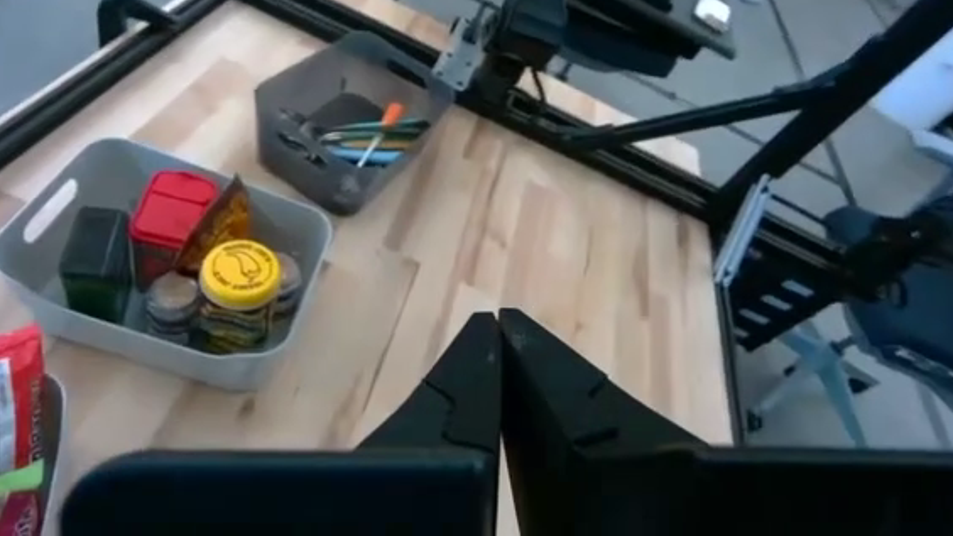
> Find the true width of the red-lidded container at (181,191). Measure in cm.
I'd put it at 4.0 centimetres.
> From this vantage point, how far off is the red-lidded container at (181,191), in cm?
Estimated at 40.5 centimetres.
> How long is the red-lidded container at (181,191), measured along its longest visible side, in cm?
About 7.9 centimetres, I think.
